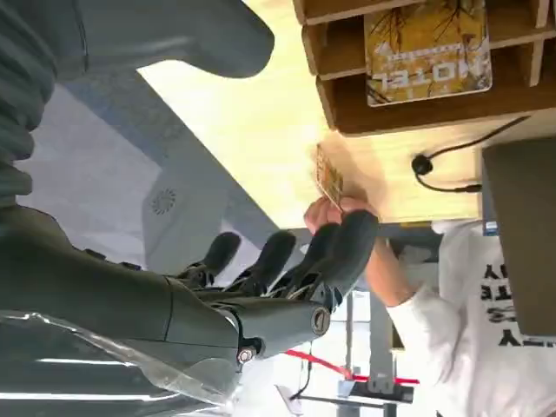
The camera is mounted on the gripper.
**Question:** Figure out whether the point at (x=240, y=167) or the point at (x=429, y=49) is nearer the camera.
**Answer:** point at (x=429, y=49)

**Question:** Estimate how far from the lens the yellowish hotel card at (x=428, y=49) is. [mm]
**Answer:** 165

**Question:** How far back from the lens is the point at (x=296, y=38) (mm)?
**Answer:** 315

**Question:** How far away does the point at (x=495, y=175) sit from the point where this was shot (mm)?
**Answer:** 362

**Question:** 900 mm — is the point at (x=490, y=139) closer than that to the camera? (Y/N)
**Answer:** Y

